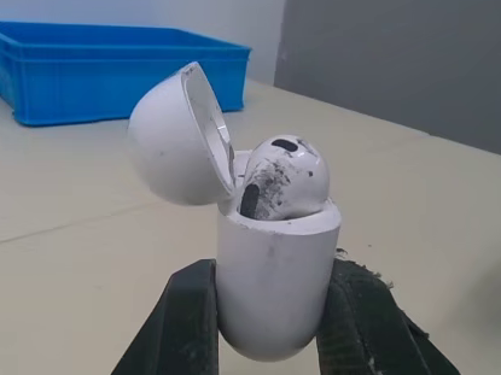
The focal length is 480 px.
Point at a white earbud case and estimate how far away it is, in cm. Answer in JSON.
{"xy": [274, 273], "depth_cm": 7.3}
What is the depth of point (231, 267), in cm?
7.7
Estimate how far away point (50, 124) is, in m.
0.485
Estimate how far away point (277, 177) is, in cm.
7.3
